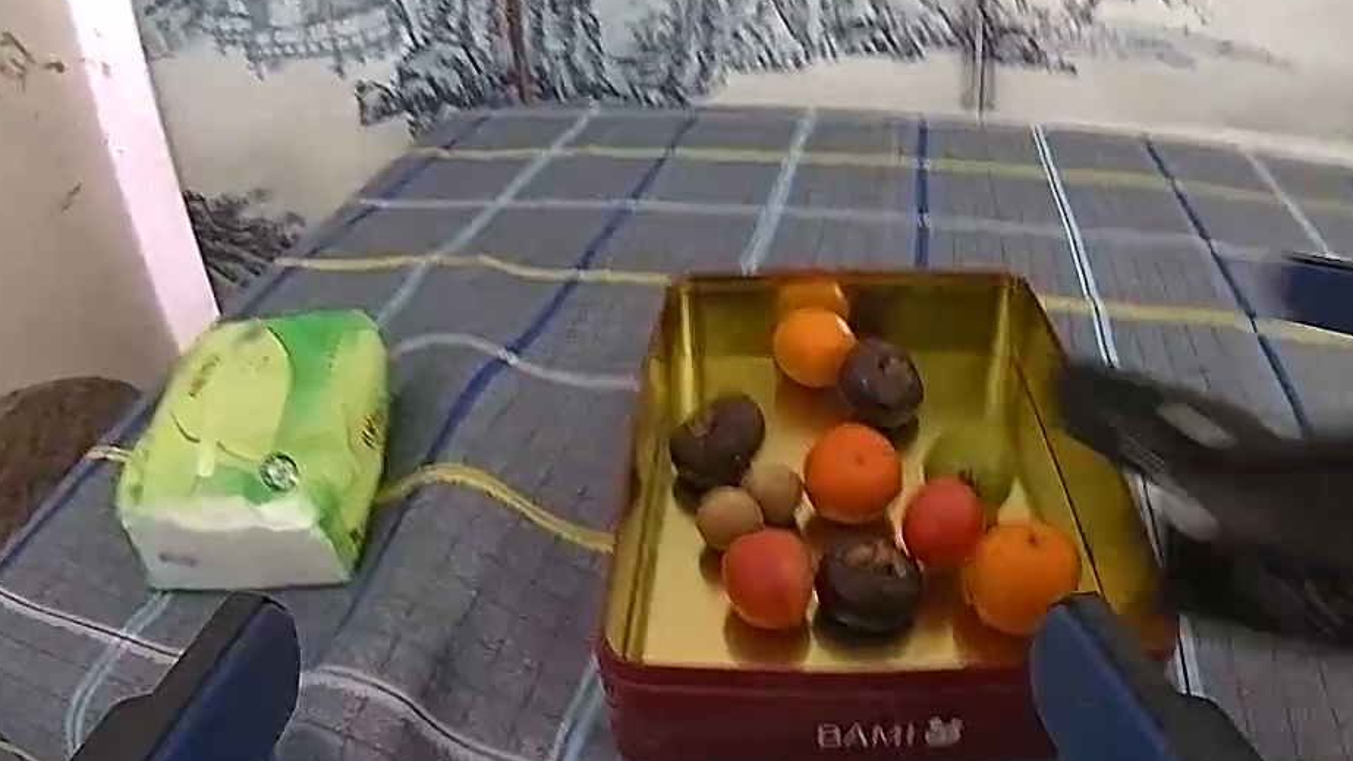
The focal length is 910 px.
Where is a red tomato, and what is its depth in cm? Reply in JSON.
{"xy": [944, 522], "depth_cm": 30.5}
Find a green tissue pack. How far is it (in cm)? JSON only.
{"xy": [255, 442], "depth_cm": 33.3}
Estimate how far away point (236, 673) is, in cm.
9.1
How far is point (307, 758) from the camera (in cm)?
24.8
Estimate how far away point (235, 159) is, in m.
1.024
